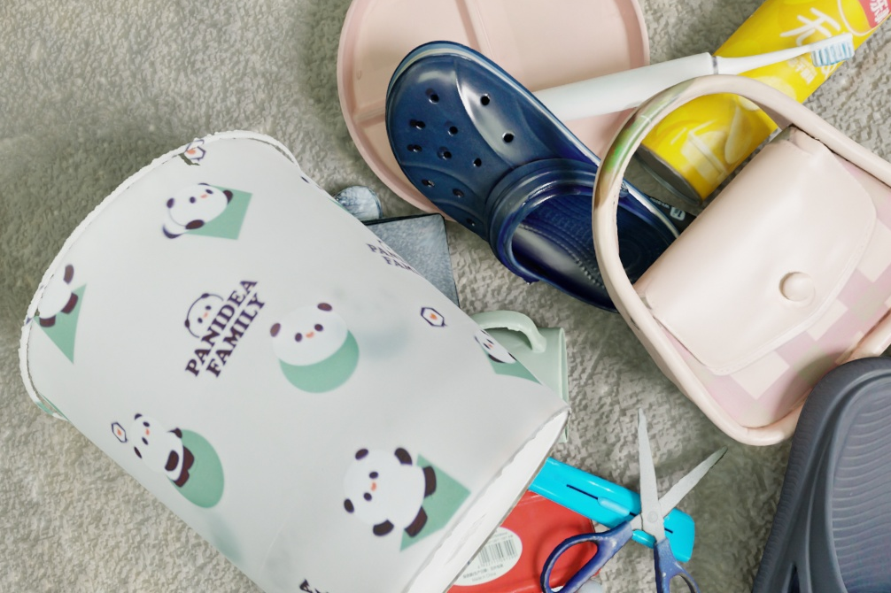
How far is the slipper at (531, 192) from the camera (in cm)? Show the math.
Opposite edges: (395, 69), (636, 281)
True size across the line of sight ≈ 21.8 cm
Size in the image = √((636 − 395)² + (281 − 69)²) = 321 px
Focal length ≈ 810 px
Distance from the camera = focal length × true size / size in the image = 810 × 21.8 / 321 = 55.0 cm
